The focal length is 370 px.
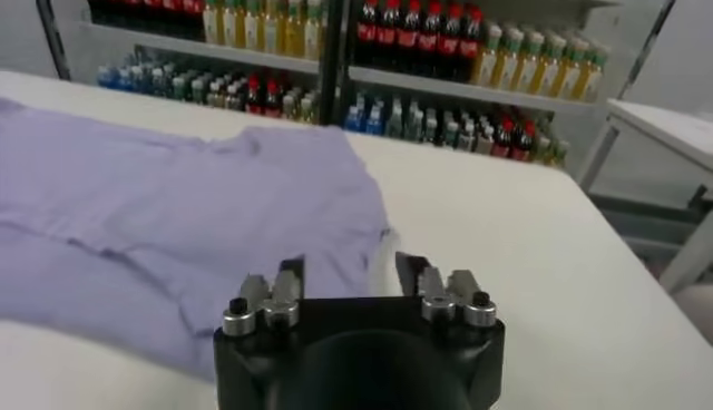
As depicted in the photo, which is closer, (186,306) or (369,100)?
(186,306)

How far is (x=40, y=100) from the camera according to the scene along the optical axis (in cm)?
54.9

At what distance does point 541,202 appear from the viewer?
49.7 centimetres

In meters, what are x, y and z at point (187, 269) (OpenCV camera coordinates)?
(-0.144, 0.050, 0.307)

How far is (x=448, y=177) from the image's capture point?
51.9cm

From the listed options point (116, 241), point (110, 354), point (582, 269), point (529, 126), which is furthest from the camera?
point (529, 126)

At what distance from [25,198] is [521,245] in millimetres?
507

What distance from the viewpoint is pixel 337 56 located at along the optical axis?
1.22 meters

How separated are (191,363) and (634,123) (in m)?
1.20

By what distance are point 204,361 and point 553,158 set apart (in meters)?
1.46

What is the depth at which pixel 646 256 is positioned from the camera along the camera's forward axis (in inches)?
54.94

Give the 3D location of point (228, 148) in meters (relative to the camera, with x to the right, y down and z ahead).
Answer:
(-0.177, -0.081, 0.494)

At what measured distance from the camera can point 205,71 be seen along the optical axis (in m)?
1.55

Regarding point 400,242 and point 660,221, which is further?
point 660,221

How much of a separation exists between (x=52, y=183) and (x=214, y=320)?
266 millimetres

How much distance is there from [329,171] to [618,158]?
2.13m

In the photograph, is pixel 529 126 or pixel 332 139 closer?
pixel 332 139

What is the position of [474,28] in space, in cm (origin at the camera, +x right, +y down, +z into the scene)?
(38.1, -60.7, 123.3)

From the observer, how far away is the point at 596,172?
121.9 centimetres

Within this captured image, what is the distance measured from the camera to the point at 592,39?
1297mm

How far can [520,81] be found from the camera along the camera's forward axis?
1.29m

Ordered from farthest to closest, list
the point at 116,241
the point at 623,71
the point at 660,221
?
the point at 660,221 > the point at 623,71 > the point at 116,241

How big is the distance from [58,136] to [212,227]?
0.932ft
